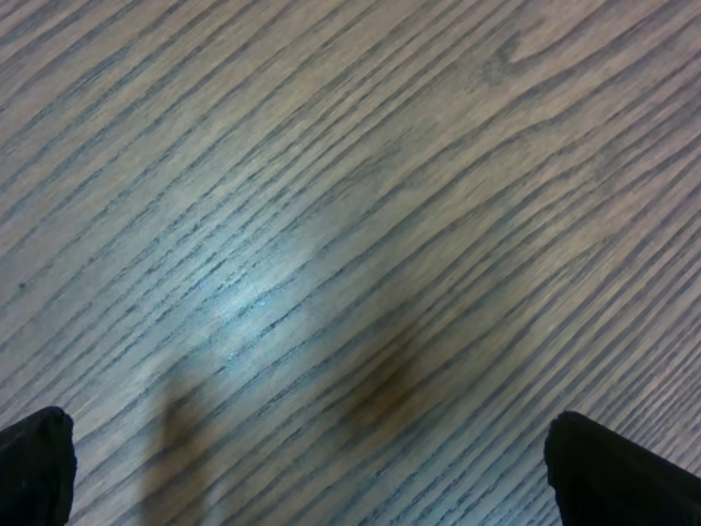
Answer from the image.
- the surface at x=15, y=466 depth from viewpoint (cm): 7
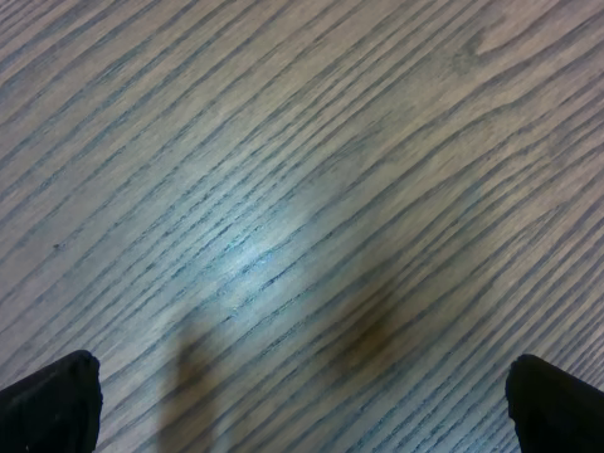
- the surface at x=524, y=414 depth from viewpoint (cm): 9
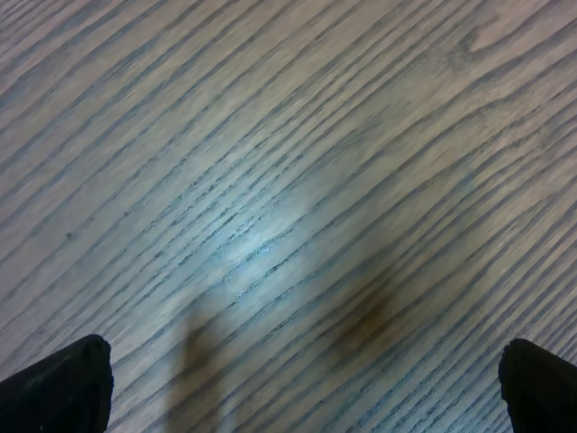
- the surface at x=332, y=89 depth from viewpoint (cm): 16
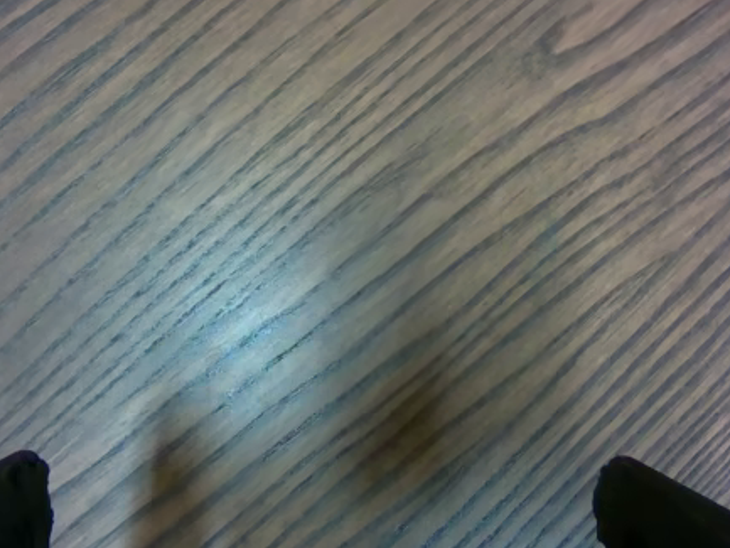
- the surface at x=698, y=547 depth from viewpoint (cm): 7
